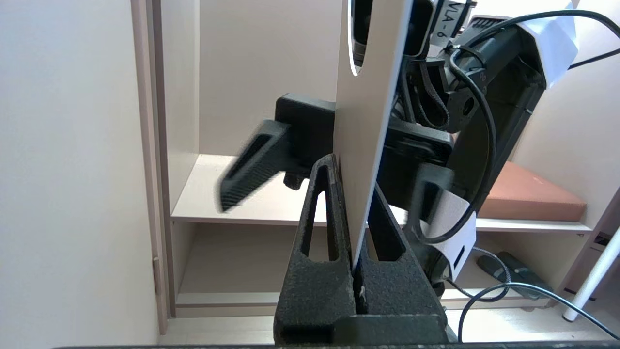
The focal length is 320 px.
Check whether the surface at (x=38, y=197) lies at a greater depth than the brown cushion @ (x=528, y=194). Format: JSON

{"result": false}

Could you work out the distance between the brown cushion @ (x=528, y=194) and the surface at (x=38, y=197), in cm? Format: JSON

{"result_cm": 140.6}

How much greater is the camera distance to the surface at (x=193, y=261) than to the surface at (x=74, y=51), in cm? Format: JSON

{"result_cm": 75.6}

